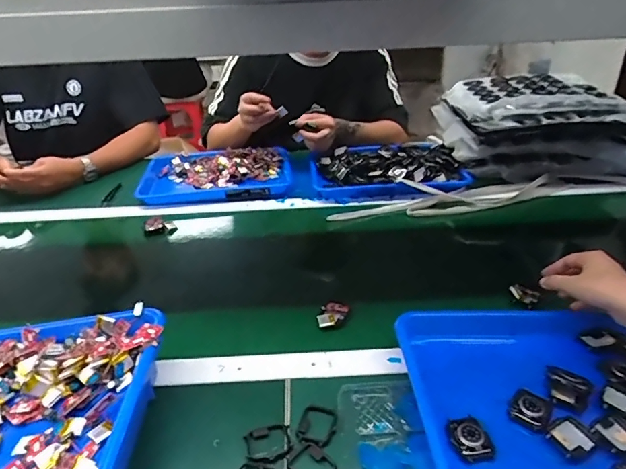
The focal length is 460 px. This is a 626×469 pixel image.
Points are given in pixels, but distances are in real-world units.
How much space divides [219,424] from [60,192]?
2.441ft

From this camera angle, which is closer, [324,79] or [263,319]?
[263,319]

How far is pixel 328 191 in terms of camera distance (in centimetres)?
84.6

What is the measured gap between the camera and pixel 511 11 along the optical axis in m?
0.400

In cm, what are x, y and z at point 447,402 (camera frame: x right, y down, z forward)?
(13.5, 16.8, 46.1)

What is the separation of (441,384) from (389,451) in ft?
0.283

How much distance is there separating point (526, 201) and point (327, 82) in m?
0.488

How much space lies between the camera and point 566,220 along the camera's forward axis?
0.834 metres

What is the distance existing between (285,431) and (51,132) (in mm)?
993

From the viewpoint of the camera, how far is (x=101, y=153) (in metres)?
1.041

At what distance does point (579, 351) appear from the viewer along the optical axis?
1.725ft

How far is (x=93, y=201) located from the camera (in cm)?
94.2

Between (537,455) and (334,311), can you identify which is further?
(334,311)

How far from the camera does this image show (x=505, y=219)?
0.825m

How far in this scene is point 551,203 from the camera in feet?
2.684

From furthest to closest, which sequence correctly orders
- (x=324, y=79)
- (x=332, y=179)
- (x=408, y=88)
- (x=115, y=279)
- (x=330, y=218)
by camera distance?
(x=408, y=88), (x=115, y=279), (x=324, y=79), (x=332, y=179), (x=330, y=218)

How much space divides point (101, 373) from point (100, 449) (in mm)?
86

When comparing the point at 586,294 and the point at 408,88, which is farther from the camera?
the point at 408,88

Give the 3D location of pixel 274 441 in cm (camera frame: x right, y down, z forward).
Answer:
(-3.8, 20.9, 46.4)

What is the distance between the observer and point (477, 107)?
2.554ft

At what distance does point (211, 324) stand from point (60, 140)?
796mm

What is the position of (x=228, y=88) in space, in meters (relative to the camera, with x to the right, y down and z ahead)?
(-0.194, -0.337, 1.062)

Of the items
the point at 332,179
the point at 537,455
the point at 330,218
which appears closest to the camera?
the point at 537,455
